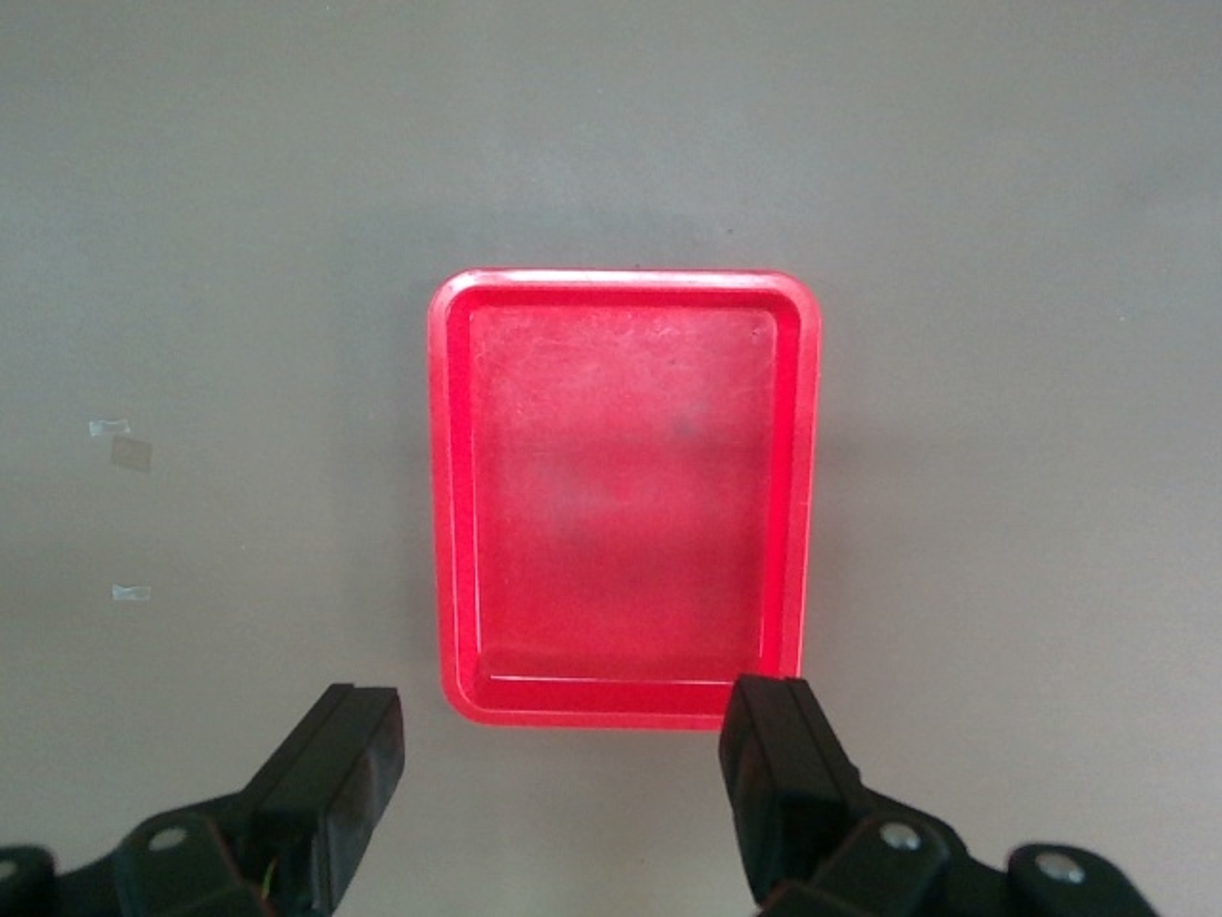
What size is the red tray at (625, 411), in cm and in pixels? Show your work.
Actual size: about 32.9 cm
Opposite edges: (619, 724), (624, 272)
Size in the image = sqrt((624 - 619)^2 + (724 - 272)^2) = 452 px
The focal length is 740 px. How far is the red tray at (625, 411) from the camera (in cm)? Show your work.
Distance = focal length * actual size / size in the image = 740 * 32.9 / 452 = 53.9 cm
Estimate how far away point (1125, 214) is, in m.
0.50
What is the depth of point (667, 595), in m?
0.56
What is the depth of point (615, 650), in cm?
57.0
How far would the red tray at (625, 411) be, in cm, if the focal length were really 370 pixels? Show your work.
Distance = focal length * actual size / size in the image = 370 * 32.9 / 452 = 26.9 cm
